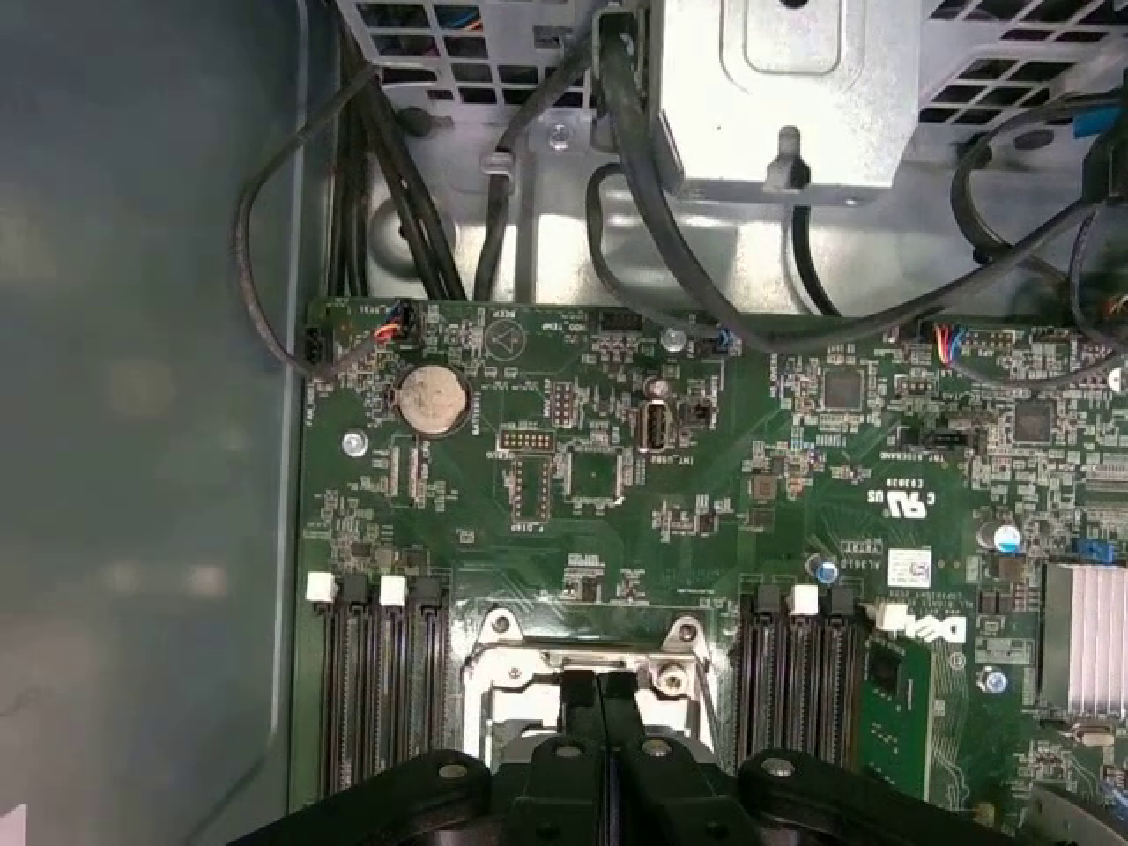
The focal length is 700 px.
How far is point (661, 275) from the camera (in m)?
0.223
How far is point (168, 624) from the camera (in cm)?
14.8
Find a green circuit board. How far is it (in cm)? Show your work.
Position in the image: (605, 483)
Edges: (299, 552), (1044, 576)
Span in pixels = sqrt((1044 - 299)^2 + (576 - 552)^2) = 745 px
Actual span: about 22.5 cm
Distance from the camera = focal length * actual span / span in pixels = 700 * 22.5 / 745 = 21.1 cm
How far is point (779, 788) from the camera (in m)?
0.103
